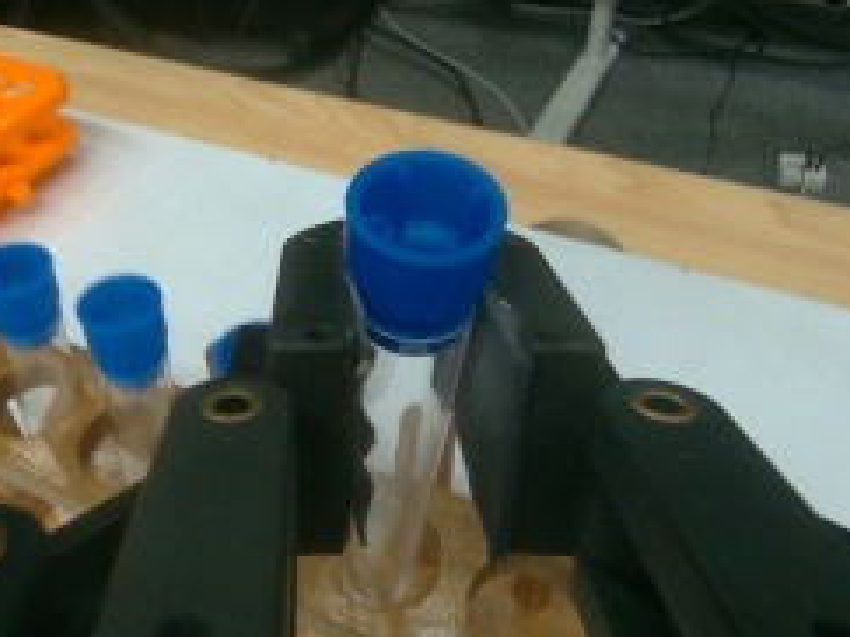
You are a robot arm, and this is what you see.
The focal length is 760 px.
Question: Check whether the width of the blue screw cap @ 120,306 is under 3 cm.
Answer: Yes.

Question: The blue screw cap @ 120,306 — real length in cm? No need to be exact.
Answer: Roughly 2 cm.

